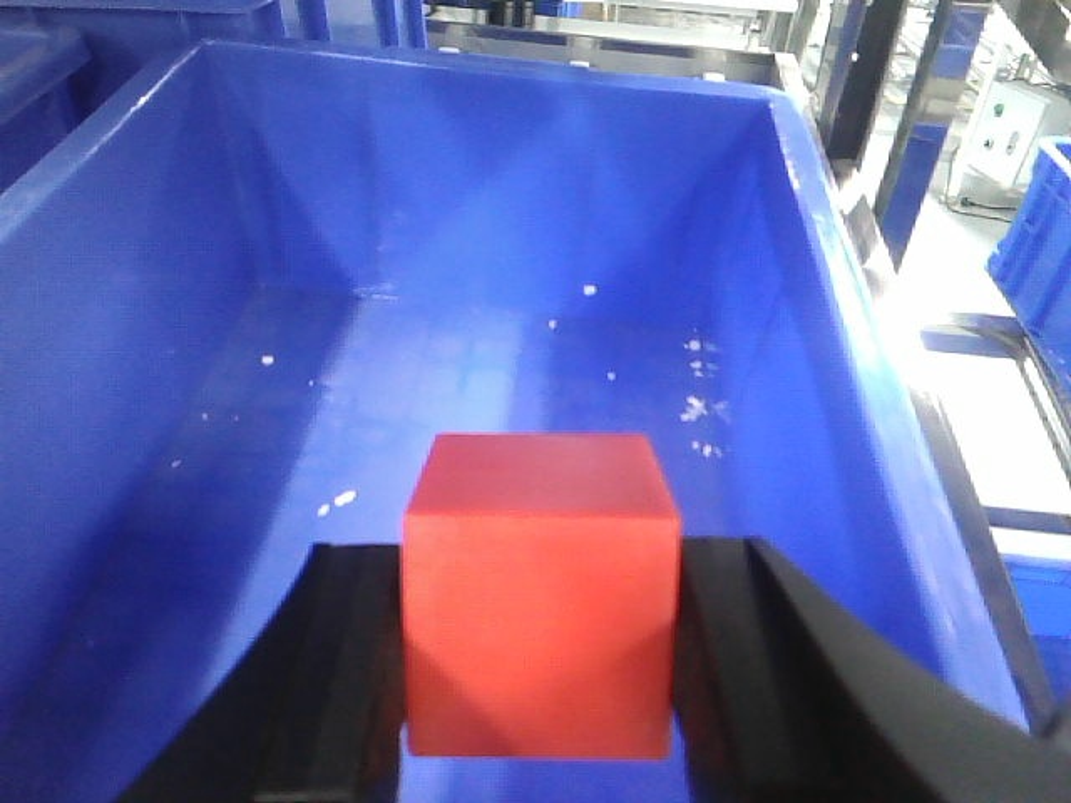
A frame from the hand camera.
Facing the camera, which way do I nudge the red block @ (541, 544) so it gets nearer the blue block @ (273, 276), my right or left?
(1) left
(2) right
2

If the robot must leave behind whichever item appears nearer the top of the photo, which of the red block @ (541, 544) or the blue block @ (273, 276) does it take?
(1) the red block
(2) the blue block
1

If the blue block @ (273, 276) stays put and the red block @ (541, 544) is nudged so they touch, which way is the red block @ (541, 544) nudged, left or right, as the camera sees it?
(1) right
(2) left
2

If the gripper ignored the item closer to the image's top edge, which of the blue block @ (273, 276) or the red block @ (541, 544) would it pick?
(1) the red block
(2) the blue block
1

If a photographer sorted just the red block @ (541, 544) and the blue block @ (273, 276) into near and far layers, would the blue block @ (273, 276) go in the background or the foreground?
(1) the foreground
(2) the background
2

